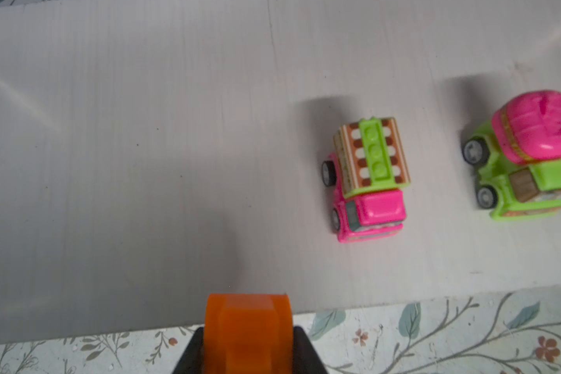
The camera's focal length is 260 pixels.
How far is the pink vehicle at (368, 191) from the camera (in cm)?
11.4
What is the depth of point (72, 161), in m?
0.153
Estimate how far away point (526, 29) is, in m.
0.155
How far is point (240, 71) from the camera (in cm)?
15.9
